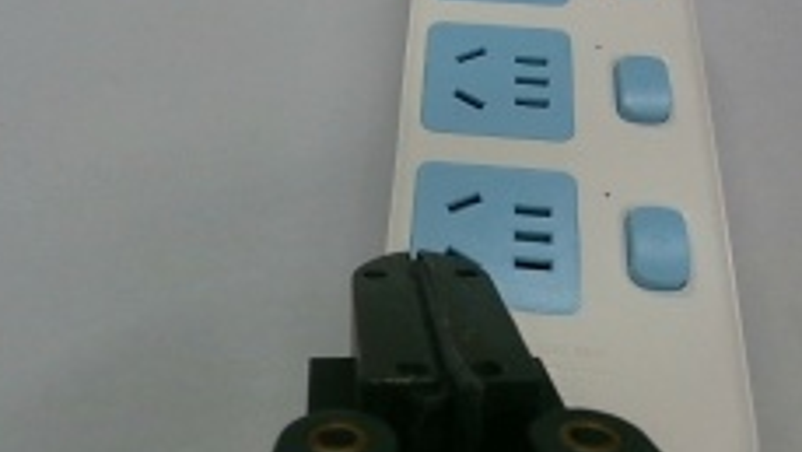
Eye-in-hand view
Question: With x increasing rightward, is the step dx from the white power strip to the image centre positive?
Answer: no

Question: Suppose the white power strip gets flicked horizontally so it crosses the whole picture before leaving. Does it go right or left?
Answer: left

